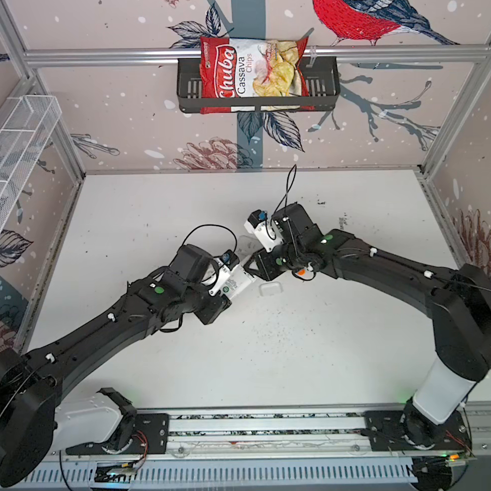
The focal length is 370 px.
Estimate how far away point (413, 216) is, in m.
1.12
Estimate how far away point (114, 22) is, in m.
0.92
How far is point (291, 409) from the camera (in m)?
0.79
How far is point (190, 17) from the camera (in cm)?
91.1
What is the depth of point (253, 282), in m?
0.85
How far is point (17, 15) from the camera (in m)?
0.89
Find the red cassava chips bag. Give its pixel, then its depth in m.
(231, 68), 0.885 m
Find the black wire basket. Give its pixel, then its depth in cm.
(324, 82), 96.0 cm
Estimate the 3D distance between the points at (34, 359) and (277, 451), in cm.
53.5
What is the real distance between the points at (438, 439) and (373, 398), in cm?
13.9
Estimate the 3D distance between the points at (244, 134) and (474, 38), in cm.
66.3
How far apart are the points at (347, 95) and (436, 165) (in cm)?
42.4
